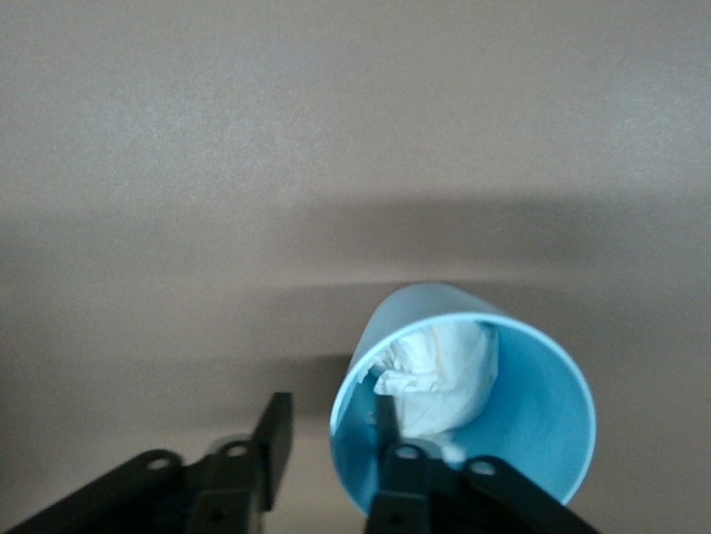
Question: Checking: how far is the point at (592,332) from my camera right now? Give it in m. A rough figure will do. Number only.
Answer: 0.20

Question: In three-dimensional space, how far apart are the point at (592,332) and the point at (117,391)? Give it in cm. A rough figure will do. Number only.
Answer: 23

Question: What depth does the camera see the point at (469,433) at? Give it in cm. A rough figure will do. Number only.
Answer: 17

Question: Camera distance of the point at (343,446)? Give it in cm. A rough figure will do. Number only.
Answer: 13

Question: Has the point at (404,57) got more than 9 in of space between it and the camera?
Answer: No

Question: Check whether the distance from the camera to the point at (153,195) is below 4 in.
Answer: No

